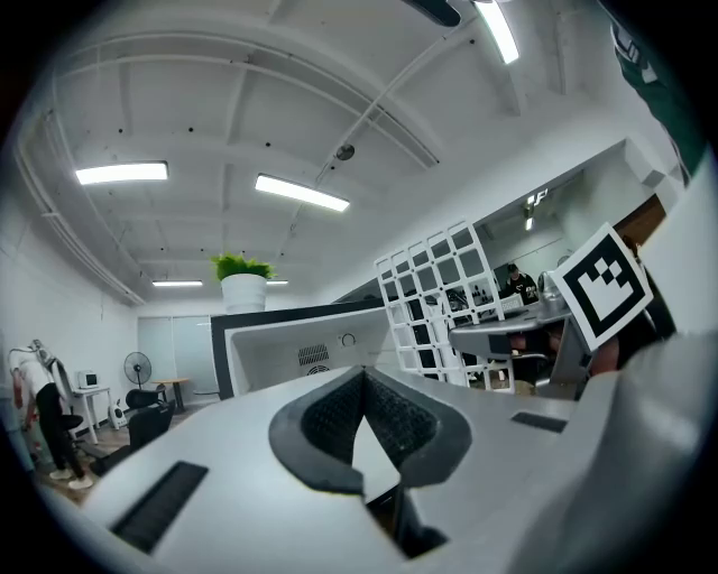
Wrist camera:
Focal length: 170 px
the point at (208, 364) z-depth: 336.6cm
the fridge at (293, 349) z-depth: 44.4cm
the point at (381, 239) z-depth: 345.7cm
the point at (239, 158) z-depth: 177.9cm
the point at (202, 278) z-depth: 405.6cm
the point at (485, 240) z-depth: 432.2cm
